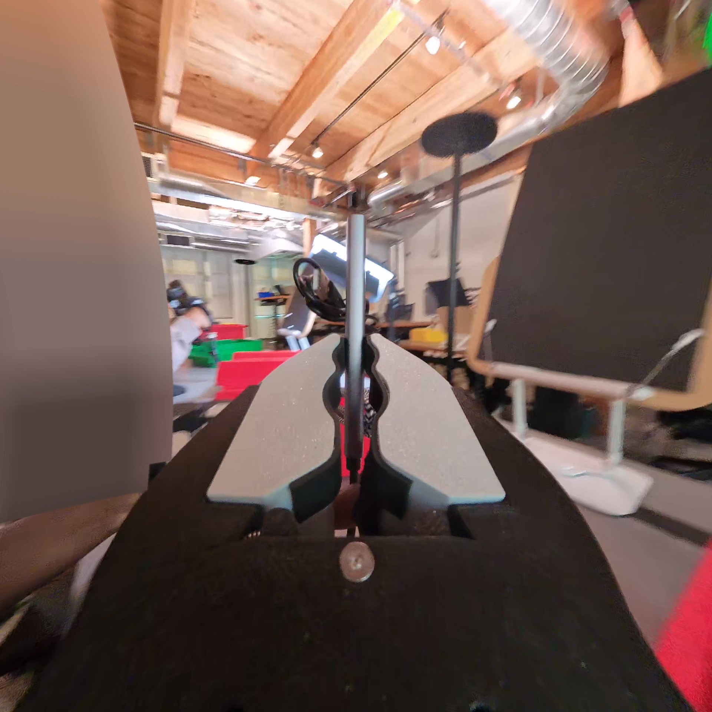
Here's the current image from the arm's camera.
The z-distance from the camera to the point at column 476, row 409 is 0.09 m.
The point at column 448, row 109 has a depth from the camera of 3.18 m.
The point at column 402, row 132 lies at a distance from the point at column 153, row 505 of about 4.67 m.
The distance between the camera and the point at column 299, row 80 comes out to 3.23 m.
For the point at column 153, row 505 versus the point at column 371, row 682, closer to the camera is the point at column 371, row 682.
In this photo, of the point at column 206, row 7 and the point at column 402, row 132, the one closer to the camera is the point at column 206, row 7.
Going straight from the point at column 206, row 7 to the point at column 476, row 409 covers 3.95 m.
